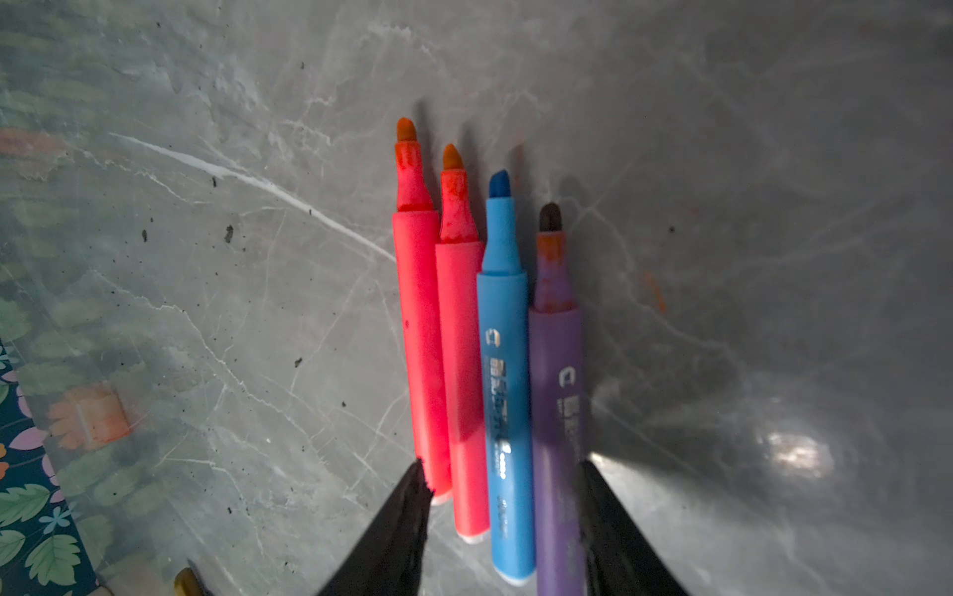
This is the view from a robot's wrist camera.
If paint floods the photo upward from the bottom, does the blue pen located at 501,280 stay clear of it longer than the purple pen located at 557,390? Answer in JSON.
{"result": "yes"}
If the robot must leave behind whichever item appears nearer the bottom of the photo, which of the blue pen located at 501,280 or the purple pen located at 557,390 does it take? Answer in JSON.
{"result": "the blue pen"}
